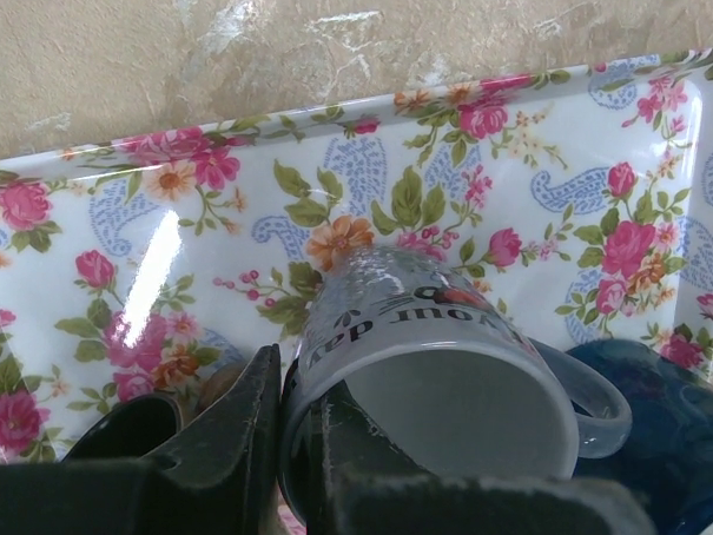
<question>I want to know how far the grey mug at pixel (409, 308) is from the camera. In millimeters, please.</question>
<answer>116 millimetres</answer>
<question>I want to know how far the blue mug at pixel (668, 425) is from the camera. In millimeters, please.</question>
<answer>179 millimetres</answer>
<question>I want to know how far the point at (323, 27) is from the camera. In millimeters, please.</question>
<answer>166 millimetres</answer>
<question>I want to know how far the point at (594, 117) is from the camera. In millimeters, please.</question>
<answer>196 millimetres</answer>
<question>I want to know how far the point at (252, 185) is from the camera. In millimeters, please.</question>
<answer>175 millimetres</answer>
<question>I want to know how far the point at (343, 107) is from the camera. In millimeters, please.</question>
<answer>159 millimetres</answer>
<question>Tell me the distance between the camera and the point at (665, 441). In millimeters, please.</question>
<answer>174 millimetres</answer>
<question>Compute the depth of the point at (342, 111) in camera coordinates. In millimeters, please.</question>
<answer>160 millimetres</answer>
